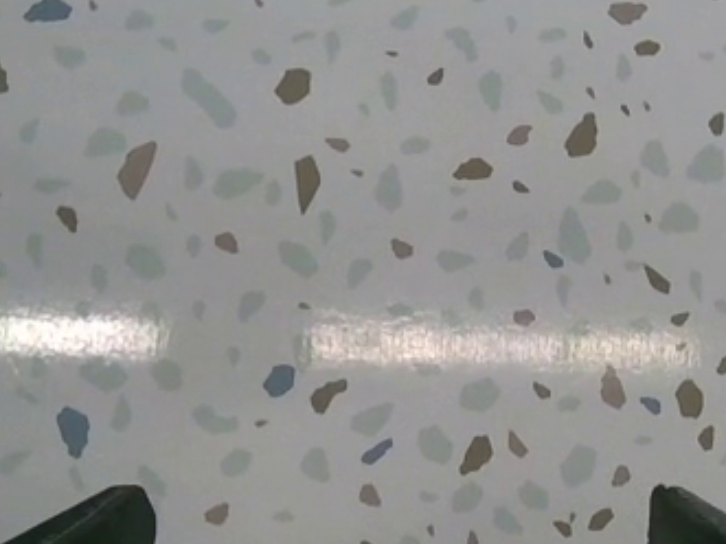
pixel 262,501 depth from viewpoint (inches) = 14.7
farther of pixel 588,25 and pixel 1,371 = pixel 588,25
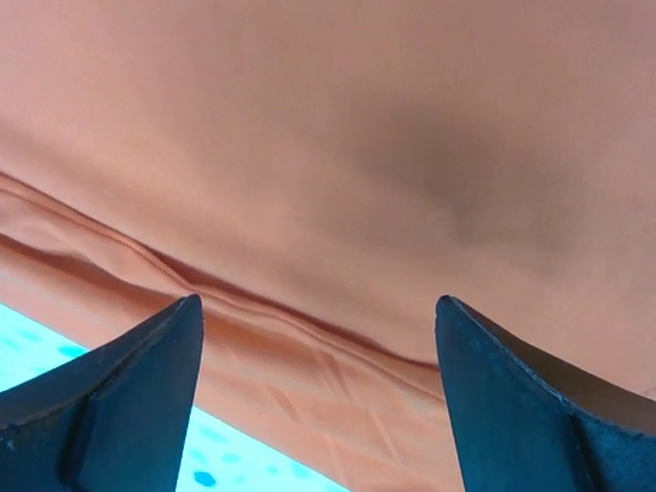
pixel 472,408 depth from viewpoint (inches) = 4.5
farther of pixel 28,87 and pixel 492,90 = pixel 28,87
